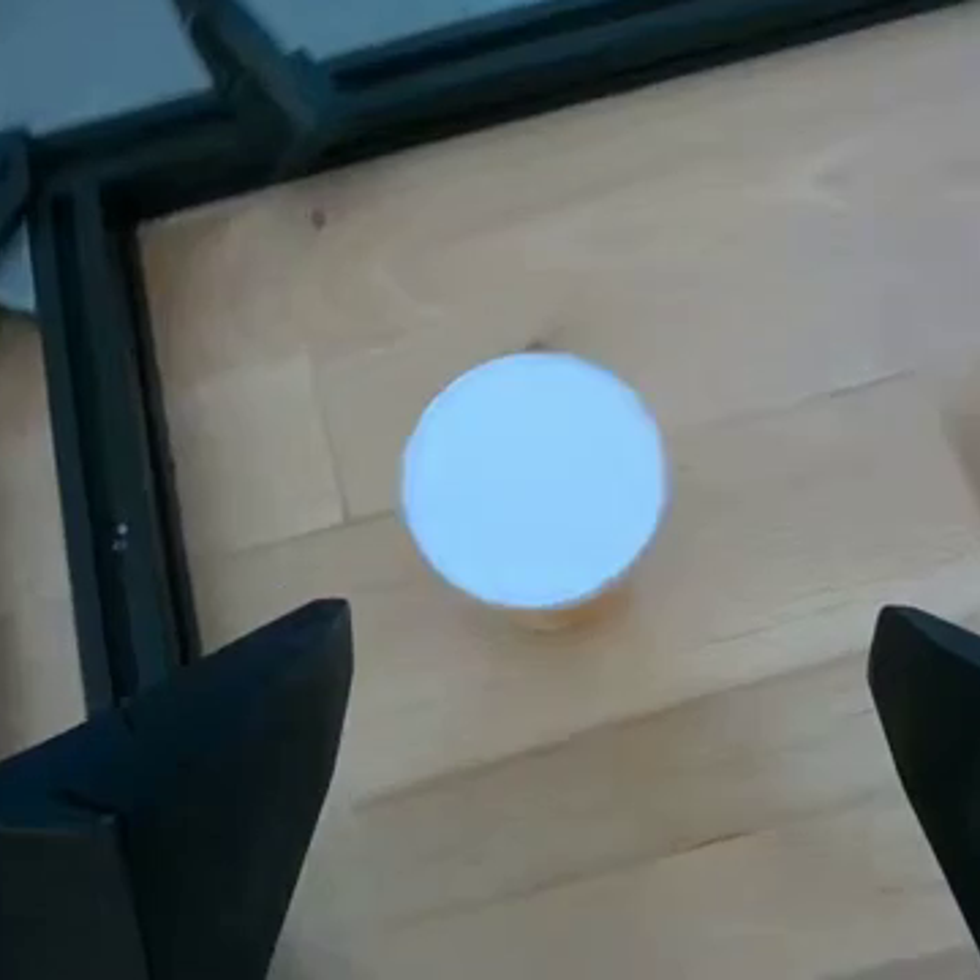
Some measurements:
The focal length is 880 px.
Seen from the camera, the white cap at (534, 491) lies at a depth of 149 millimeters.
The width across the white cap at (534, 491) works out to 44 millimeters.
